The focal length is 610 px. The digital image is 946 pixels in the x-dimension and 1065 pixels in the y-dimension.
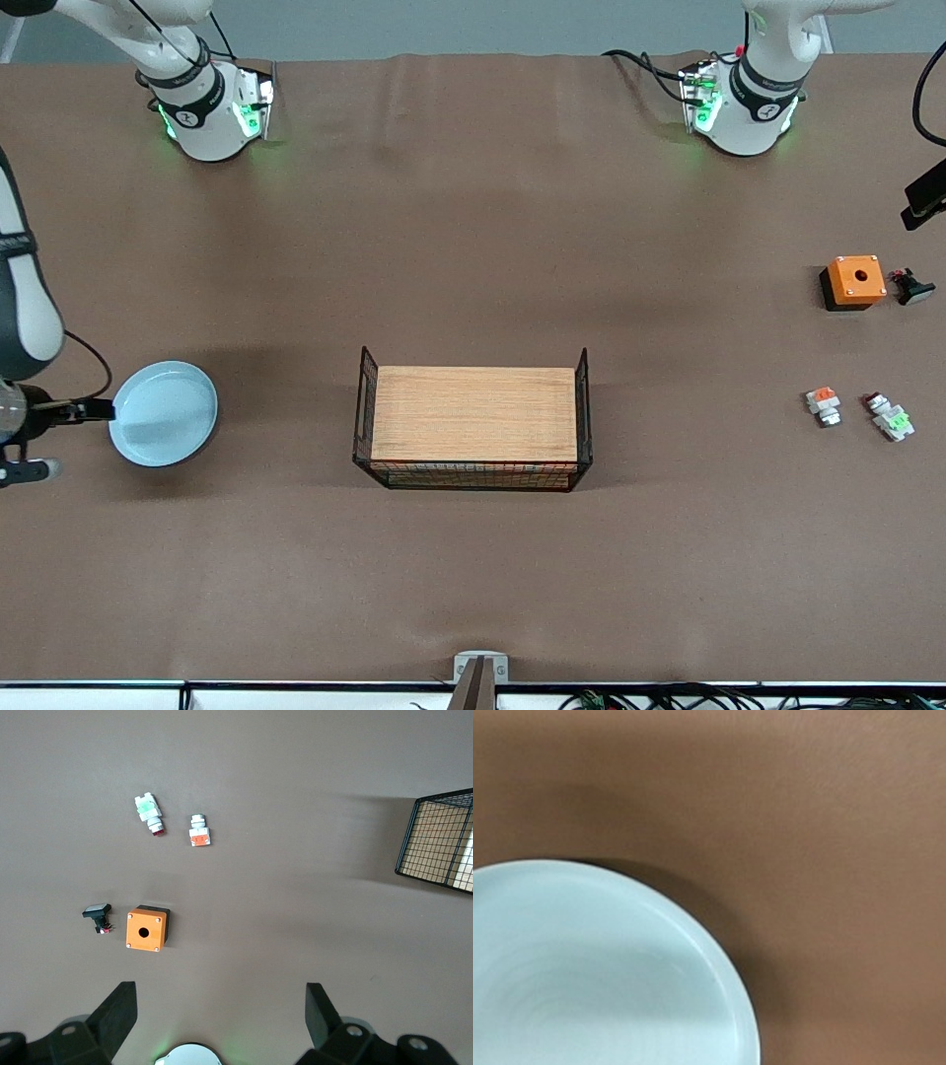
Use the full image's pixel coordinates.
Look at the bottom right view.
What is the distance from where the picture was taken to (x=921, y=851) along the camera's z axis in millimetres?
256

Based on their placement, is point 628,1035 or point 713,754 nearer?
point 713,754

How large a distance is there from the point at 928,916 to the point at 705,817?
104 millimetres

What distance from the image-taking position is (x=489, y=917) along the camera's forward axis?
0.884ft

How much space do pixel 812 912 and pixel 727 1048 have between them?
0.240 feet

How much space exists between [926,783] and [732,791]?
78 mm

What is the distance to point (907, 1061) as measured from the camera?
0.278 meters

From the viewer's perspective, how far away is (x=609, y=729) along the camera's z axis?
0.826 feet

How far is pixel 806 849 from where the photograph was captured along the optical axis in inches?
10.16

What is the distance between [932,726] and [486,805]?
0.604 ft

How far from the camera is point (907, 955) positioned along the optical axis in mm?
266

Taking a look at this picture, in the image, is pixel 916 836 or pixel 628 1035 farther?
pixel 628 1035

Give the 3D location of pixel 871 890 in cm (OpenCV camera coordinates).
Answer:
(6.9, 0.2, 26.1)

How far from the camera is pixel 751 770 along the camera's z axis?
9.93 inches

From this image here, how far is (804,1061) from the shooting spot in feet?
0.920

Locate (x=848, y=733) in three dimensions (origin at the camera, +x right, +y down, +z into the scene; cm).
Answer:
(5.5, -6.0, 24.7)
